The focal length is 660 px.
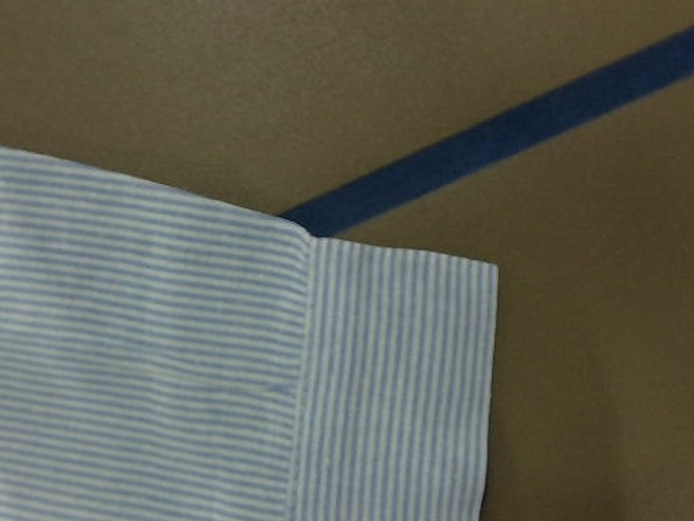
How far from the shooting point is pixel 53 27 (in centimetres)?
16.0

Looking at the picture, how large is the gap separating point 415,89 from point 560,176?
0.130 ft

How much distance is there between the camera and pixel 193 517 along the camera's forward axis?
0.513ft

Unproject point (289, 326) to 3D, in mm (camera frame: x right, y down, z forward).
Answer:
(-14, 16, 156)

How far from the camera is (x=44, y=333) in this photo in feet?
0.522

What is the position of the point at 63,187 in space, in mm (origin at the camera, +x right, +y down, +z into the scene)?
(-70, -18, 160)

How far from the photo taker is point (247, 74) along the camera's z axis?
0.159m

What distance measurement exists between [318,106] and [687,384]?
107mm

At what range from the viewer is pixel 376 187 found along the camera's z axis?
15.8 cm

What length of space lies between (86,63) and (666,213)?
0.470ft

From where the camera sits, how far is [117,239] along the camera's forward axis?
159 mm

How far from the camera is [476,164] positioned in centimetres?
15.7

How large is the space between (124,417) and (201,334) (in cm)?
2.9

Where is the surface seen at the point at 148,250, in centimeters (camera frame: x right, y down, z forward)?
(-4.8, -0.2, 15.7)

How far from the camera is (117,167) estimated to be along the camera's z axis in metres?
0.161

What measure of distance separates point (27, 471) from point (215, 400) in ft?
0.172

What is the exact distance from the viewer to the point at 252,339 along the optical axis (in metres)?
0.156

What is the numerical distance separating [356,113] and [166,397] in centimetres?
8.2
